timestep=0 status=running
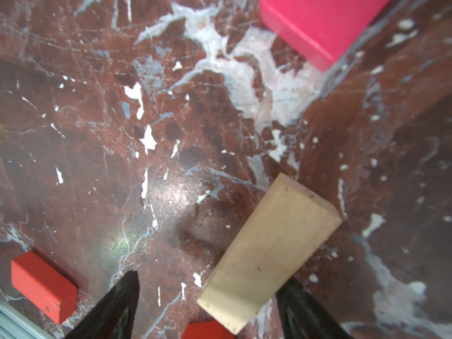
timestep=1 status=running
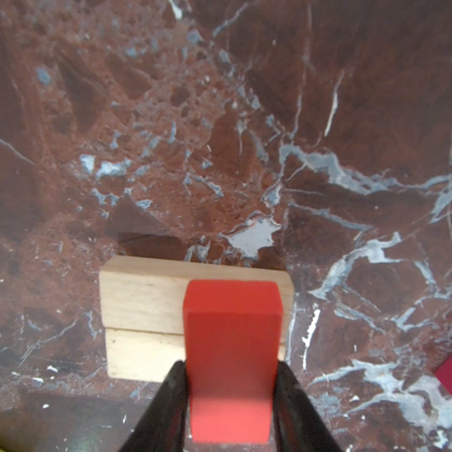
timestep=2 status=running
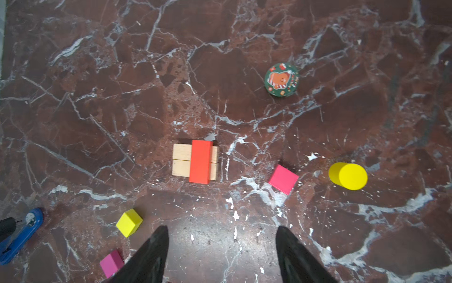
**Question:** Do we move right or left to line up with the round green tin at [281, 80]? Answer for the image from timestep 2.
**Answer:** Right.

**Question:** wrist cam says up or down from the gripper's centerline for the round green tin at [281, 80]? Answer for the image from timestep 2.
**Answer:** Up.

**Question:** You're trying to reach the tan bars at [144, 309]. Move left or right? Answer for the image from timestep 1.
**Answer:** Left.

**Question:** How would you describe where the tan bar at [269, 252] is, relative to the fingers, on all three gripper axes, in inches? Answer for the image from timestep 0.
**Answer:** Right by 1in; up by 1in; back by 0in.

